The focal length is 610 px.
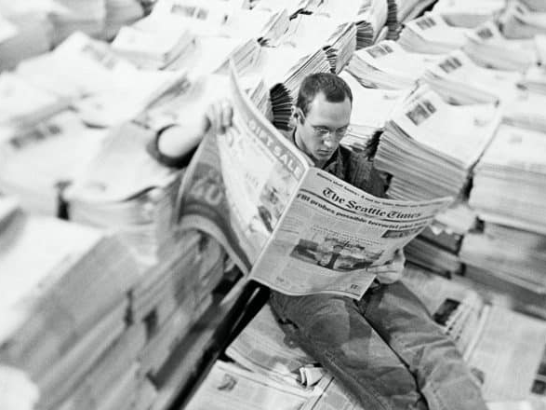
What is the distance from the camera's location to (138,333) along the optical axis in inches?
47.4

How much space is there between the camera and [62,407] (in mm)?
1030

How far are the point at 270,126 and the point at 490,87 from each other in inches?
53.2

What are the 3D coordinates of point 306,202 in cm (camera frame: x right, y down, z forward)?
(7, 0, 128)

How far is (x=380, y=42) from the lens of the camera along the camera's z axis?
2.50 metres

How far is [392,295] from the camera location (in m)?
1.79

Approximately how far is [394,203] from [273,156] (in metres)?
0.35

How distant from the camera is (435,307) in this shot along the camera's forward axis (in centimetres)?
205

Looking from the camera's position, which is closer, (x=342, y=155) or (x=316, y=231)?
(x=316, y=231)

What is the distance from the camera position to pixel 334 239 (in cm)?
140

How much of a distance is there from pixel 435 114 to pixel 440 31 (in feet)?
2.37

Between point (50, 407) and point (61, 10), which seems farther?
point (61, 10)

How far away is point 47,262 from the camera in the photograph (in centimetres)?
99

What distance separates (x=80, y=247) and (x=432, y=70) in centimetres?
160

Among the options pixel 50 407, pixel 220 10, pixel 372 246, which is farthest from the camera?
pixel 220 10

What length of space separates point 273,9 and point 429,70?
603mm

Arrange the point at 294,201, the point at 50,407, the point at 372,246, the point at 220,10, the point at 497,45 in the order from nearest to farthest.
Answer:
the point at 50,407
the point at 294,201
the point at 372,246
the point at 220,10
the point at 497,45

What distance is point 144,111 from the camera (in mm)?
1332

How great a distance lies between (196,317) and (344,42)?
4.16 feet

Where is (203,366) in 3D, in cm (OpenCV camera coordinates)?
(-19, 44, 166)

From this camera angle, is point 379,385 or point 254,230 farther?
point 379,385

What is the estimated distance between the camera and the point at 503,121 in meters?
2.10

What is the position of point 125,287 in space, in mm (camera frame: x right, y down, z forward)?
(-271, 151, 1100)
